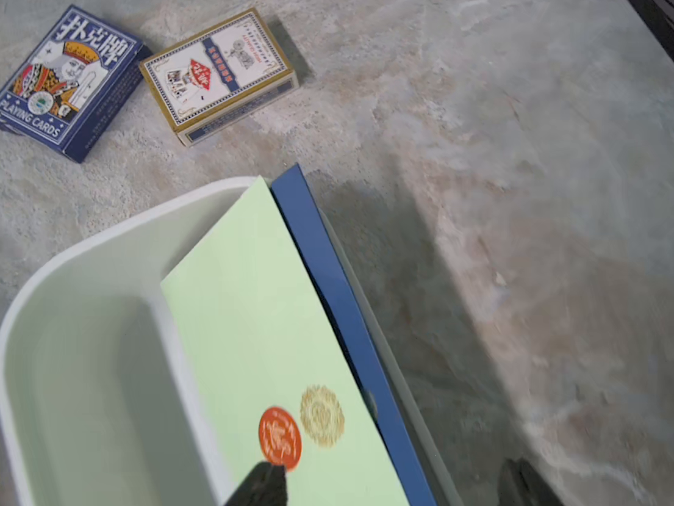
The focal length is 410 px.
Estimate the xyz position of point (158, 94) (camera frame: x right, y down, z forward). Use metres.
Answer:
(-0.112, -0.095, 0.277)

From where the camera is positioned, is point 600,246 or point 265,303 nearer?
point 265,303

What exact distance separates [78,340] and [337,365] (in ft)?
0.501

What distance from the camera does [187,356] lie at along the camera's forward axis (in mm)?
245

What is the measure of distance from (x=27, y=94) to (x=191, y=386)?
7.83 inches

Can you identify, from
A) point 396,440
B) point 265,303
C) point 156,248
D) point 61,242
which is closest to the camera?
point 396,440

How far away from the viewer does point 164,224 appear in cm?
22.8

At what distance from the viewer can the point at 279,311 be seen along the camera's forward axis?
0.628 feet

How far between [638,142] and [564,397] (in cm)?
17.6

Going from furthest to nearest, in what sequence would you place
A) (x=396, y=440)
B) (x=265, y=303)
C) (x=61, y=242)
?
(x=61, y=242), (x=265, y=303), (x=396, y=440)

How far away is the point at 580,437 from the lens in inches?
9.04

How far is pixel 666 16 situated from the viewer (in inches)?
11.49

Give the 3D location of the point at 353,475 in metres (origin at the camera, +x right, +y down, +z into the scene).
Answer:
(0.008, 0.085, 0.169)

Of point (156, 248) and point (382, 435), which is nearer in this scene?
point (382, 435)

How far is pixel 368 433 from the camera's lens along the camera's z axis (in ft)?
0.532

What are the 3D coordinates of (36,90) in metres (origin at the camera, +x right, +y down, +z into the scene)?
(-0.186, -0.095, 0.280)

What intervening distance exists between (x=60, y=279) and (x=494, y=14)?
0.319 meters

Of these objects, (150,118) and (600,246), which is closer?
(600,246)

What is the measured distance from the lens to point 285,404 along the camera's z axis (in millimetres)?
194

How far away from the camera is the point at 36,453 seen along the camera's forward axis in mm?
192

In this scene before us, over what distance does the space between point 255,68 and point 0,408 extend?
0.700ft

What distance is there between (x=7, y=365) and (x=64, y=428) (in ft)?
0.126

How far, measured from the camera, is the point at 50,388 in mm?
214
